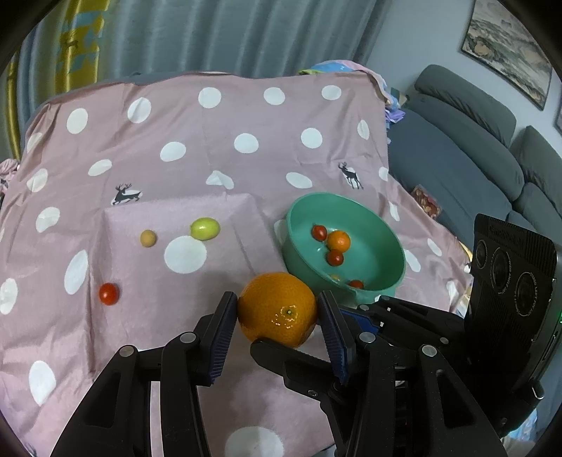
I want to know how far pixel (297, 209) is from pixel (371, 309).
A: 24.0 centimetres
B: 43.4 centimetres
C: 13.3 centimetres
A
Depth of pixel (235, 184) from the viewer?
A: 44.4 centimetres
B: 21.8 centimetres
A
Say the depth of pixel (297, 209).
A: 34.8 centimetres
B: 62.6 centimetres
A
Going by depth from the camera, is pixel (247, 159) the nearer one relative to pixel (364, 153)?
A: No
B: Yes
B
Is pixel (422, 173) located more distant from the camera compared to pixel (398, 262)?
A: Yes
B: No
A
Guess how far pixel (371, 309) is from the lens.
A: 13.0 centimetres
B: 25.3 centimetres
A
